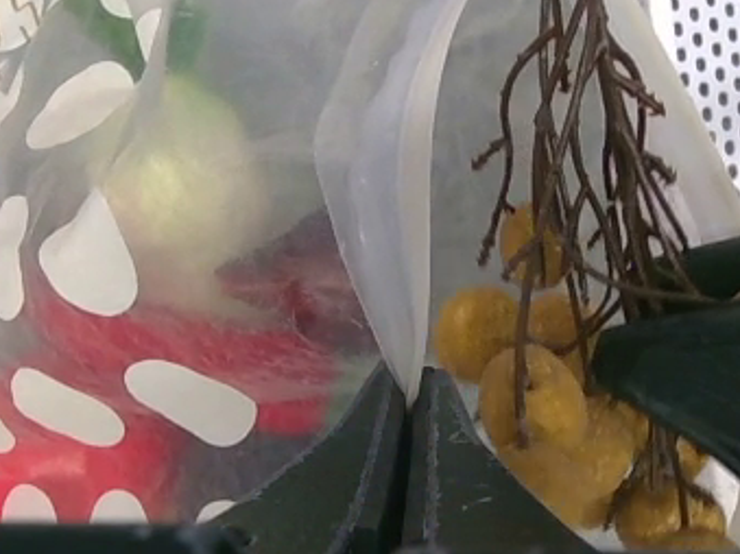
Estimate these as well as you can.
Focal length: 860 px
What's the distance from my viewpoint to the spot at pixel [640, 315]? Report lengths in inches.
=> 7.2 in
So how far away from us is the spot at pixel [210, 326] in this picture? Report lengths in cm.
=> 19.8 cm
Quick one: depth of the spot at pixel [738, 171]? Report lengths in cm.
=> 40.8 cm
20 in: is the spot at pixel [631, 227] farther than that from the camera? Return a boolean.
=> false
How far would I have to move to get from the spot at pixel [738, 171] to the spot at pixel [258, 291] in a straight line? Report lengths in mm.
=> 303 mm
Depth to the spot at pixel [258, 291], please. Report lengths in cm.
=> 19.4 cm
